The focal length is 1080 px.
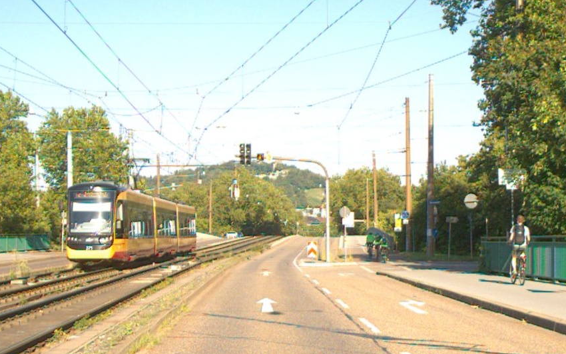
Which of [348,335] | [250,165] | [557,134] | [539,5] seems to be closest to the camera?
[348,335]

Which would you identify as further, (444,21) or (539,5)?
(444,21)

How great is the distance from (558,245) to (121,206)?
70.5 feet

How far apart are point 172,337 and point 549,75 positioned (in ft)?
71.4

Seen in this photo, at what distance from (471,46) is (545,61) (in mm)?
16673

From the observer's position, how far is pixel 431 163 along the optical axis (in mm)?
71414

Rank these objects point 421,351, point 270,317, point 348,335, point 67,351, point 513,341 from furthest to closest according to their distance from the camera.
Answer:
point 270,317
point 348,335
point 513,341
point 421,351
point 67,351

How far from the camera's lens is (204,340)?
51.5 ft

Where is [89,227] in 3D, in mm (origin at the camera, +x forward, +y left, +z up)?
(45521, 8193, -2051)

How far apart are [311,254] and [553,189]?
24275 mm

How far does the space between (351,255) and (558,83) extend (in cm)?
2773

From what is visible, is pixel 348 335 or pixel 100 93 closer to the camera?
pixel 348 335

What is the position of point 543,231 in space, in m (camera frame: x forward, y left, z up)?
(36.00, -8.74, -1.73)

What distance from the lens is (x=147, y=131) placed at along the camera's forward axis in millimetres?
44845

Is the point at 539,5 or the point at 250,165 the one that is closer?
the point at 539,5

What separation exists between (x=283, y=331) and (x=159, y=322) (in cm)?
210

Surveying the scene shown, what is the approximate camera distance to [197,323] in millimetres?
18922

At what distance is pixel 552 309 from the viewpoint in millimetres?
20023

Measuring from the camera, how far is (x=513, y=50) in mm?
41738

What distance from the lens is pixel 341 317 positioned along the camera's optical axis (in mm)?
19977

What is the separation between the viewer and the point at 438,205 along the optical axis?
2730 inches

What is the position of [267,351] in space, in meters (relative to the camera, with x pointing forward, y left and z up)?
(14.32, 0.21, -2.22)

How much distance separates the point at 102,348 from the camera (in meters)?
13.1
